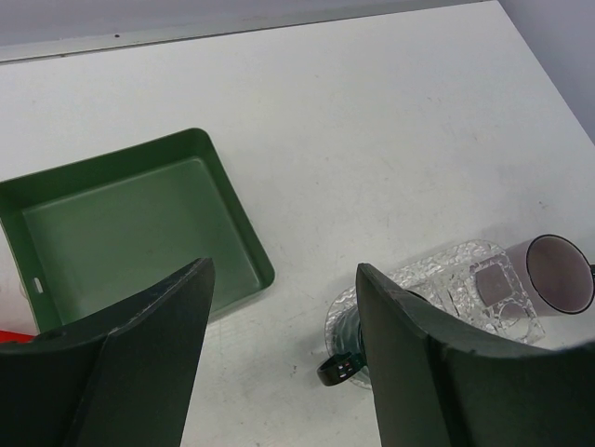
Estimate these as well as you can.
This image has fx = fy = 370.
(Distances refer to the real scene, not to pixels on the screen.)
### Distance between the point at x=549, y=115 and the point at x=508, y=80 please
9.2 centimeters.

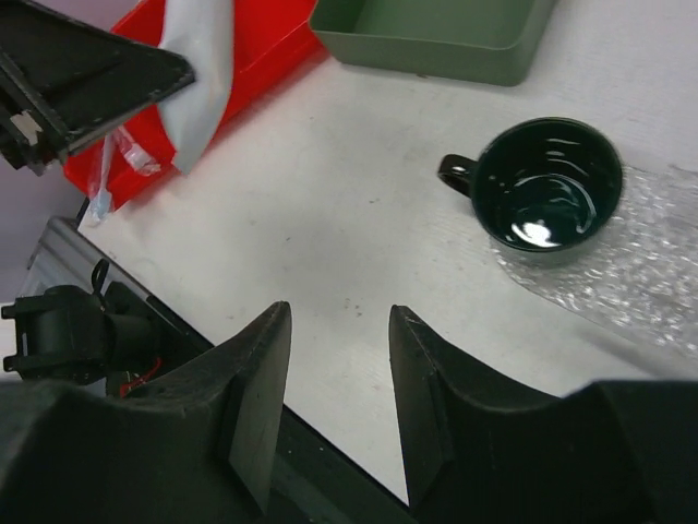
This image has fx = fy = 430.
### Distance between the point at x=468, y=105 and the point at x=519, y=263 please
15.3 centimeters.

